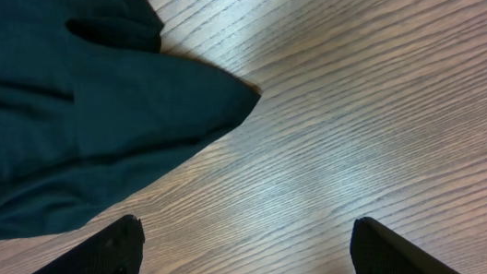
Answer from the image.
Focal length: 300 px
Tell me if the dark fabric at pixel (86, 111) is further right than the fingers. -> no
How far must the jaws travel forward to reach the level of the dark fabric at pixel (86, 111)? A rough figure will do. Use a full sentence. -> The approach-axis offset between the TCP and the dark fabric at pixel (86, 111) is 190 millimeters.
